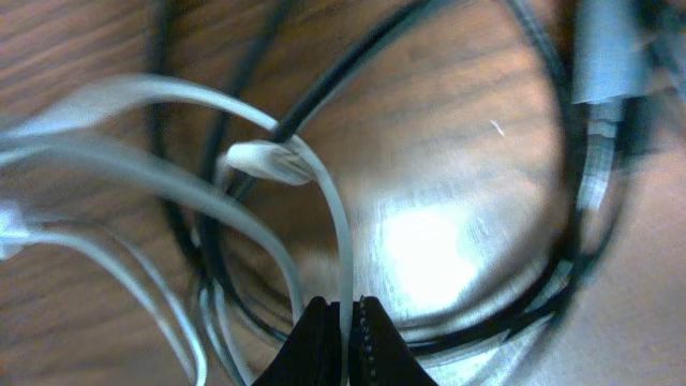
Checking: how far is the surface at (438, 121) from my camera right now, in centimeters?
10.4 centimeters
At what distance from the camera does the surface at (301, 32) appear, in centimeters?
9.6 centimeters
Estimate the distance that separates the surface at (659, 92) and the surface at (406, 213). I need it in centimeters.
8.3 centimeters
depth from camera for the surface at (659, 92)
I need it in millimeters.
103 millimeters
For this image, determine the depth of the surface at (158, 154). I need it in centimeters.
10.5 centimeters
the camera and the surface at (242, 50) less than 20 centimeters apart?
yes
